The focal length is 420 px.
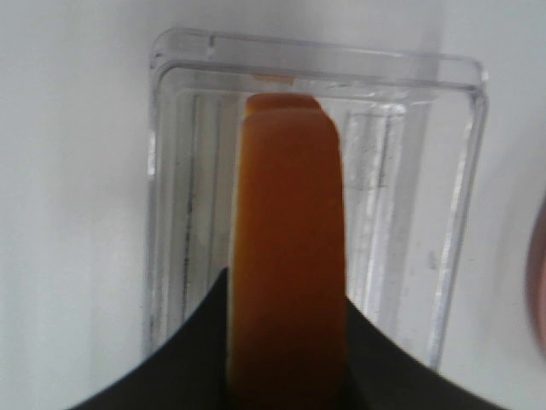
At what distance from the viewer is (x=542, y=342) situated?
0.268m

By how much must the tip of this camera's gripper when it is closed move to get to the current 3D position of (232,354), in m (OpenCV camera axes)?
(-0.006, -0.004, -0.052)

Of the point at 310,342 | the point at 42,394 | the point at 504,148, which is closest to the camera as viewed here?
the point at 310,342

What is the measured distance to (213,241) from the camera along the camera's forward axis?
8.44 inches

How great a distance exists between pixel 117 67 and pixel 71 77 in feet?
0.065

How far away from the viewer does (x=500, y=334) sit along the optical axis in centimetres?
26.9

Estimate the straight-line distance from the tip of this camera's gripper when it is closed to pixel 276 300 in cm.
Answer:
5.6

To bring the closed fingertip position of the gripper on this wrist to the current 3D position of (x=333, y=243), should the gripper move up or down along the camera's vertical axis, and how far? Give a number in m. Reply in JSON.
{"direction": "up", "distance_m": 0.022}

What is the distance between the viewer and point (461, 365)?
0.267 metres

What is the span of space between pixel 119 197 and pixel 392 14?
161 mm

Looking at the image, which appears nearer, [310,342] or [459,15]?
[310,342]

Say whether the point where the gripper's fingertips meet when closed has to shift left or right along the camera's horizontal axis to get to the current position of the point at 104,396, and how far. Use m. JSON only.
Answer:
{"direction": "left", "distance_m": 0.024}

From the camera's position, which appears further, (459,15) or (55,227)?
(459,15)

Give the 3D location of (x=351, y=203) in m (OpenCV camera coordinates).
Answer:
(0.043, 0.009, 0.229)

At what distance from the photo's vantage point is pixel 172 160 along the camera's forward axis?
0.665 ft

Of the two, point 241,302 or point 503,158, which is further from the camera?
point 503,158

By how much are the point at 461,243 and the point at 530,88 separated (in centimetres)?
9.5

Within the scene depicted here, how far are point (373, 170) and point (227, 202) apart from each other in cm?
8.0

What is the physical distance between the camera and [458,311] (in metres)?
0.259

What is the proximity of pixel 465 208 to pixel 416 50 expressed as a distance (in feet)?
0.310

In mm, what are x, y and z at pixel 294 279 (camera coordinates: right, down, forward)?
(4, 15, 67)

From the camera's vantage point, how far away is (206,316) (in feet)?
0.294

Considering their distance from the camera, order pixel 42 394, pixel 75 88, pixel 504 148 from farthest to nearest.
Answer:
pixel 504 148 > pixel 42 394 > pixel 75 88

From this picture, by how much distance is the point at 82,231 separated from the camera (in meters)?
0.200

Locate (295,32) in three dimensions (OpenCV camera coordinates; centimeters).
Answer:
(1.2, -7.4, 20.4)

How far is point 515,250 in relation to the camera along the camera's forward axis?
0.259 m

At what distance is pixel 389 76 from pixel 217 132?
3.30 inches
